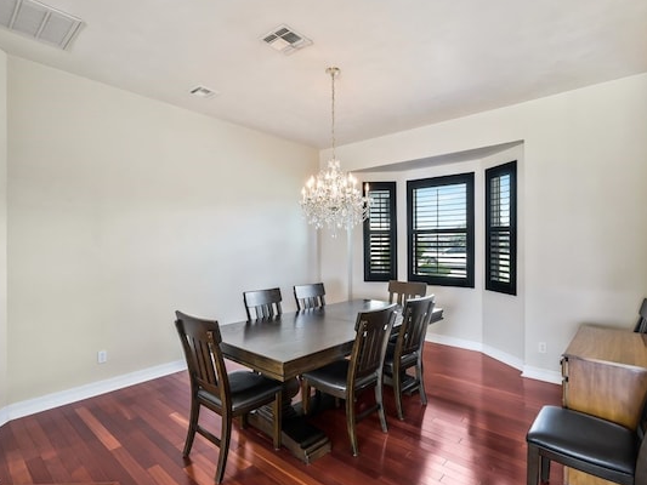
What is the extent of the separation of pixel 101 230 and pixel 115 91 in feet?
4.65

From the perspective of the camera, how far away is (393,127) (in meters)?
4.85

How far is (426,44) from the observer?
2759 mm

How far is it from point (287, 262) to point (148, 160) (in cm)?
241

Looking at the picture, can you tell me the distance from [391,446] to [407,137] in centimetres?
385

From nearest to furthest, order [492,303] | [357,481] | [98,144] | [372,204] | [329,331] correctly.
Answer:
[357,481], [329,331], [98,144], [492,303], [372,204]

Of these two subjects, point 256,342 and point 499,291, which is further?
point 499,291

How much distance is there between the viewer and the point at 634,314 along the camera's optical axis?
3442mm

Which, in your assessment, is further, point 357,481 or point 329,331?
point 329,331

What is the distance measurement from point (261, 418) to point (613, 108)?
4239 millimetres

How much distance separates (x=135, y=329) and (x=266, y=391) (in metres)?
2.01

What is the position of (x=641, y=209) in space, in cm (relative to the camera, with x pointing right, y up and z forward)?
(289, 31, 340)

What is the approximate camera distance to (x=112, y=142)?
11.3ft

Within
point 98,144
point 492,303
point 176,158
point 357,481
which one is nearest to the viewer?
point 357,481

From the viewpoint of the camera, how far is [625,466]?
1.64 m

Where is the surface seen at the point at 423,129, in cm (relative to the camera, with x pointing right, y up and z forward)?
(132, 152, 481)

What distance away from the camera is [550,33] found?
2.67 m

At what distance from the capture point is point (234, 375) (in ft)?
8.68

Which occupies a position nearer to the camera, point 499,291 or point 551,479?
point 551,479

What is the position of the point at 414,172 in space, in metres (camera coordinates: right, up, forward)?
(1.38, 1.07, 5.49)

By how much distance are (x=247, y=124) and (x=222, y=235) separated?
4.93 ft

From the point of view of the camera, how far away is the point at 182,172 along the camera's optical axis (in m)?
4.04

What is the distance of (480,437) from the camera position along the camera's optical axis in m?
2.72
